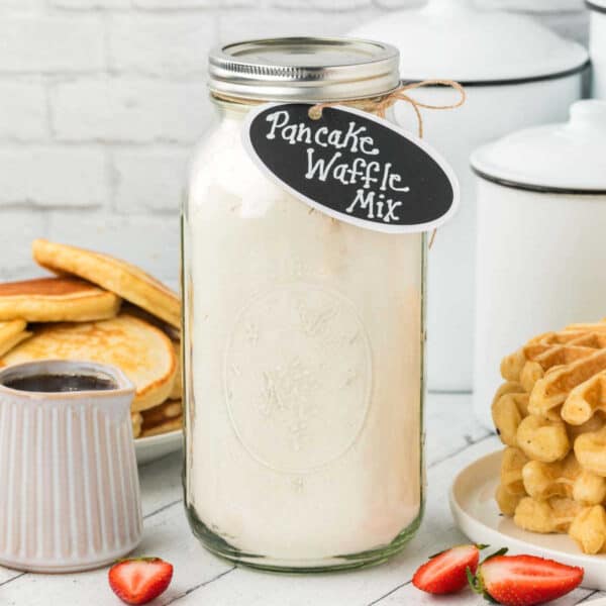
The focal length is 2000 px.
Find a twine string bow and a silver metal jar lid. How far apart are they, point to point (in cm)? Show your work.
Twine string bow: pixel (408, 99), depth ≈ 94.2 cm
Silver metal jar lid: pixel (304, 70), depth ≈ 90.1 cm
Offset in the image plane ≈ 5.0 cm
Depth offset = 94.2 - 90.1 = 4.1 cm
Distance = sqrt(offset in the image plane^2 + depth offset^2) = sqrt(5.0^2 + 4.1^2) = 6.5 cm
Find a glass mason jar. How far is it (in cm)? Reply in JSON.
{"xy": [299, 337], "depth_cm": 92.8}
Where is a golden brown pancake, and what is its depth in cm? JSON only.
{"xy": [111, 277], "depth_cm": 110.5}
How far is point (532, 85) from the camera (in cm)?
121.2
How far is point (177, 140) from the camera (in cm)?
141.1
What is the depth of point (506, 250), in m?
1.139
